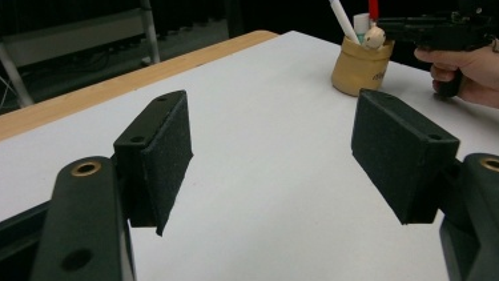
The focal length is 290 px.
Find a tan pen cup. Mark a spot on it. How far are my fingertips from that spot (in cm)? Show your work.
Where the fingertips would meet: at (265, 111), depth ≈ 10.8 cm
Tan pen cup: at (361, 64), depth ≈ 41.0 cm
Forward = object depth - fingertip depth = 41.0 - 10.8 = 30.2 cm
Right of the fingertips ≈ 15.0 cm
Down from the fingertips ≈ -8.0 cm
Distance = √(forward² + right² + down²) = √(30.2² + 15.0² + (-8.0)²) = 34.7 cm
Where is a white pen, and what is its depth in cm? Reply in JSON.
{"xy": [341, 16], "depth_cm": 40.8}
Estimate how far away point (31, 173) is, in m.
0.295
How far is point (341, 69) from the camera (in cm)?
43.2
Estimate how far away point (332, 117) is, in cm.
39.3
